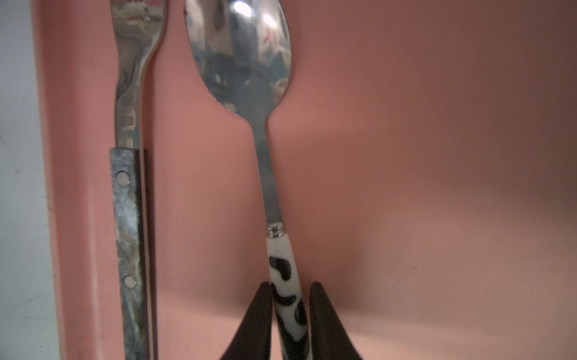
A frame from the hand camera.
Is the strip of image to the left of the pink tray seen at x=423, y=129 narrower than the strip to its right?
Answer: no
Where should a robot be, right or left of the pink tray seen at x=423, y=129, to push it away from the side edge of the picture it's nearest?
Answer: right
